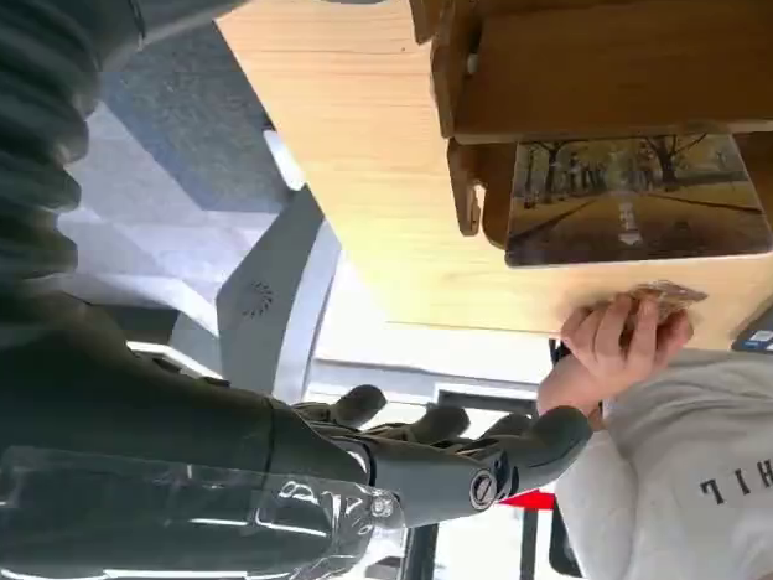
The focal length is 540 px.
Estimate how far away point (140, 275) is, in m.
2.703
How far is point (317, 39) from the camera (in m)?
0.272
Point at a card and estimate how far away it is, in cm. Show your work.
Location: (636, 197)
Edge pixels: (509, 205), (756, 192)
Size in pixels = √((756 - 509)² + (205 - 192)²) = 247 px
True size ≈ 5.4 cm
Depth = focal length × true size / size in pixels = 540 × 5.4 / 247 = 11.8 cm
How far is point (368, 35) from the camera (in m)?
0.266
